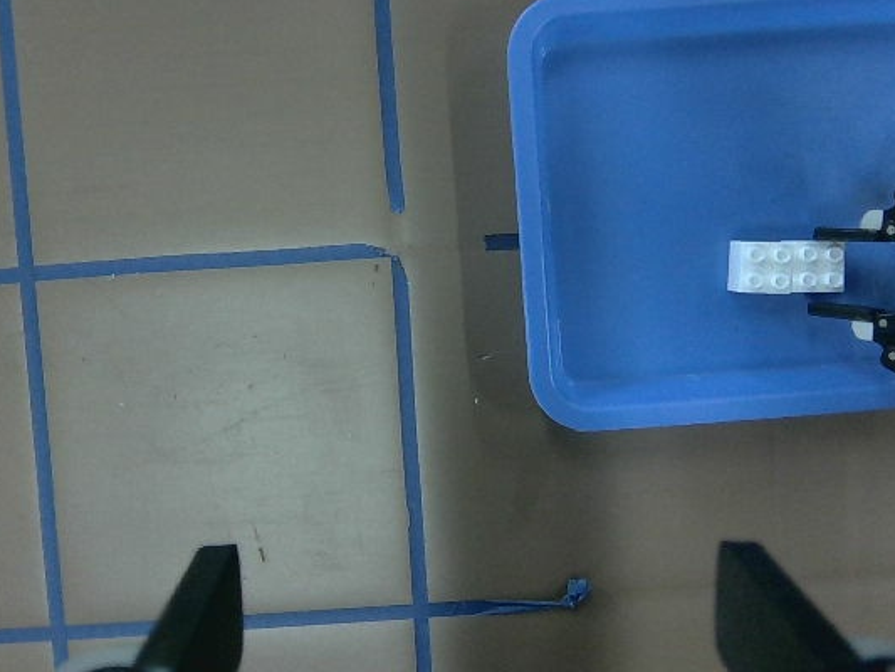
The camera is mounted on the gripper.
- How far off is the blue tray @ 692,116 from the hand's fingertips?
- 403 millimeters.
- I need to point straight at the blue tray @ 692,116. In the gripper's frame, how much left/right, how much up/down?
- Right: 160 millimeters / up: 120 millimeters.
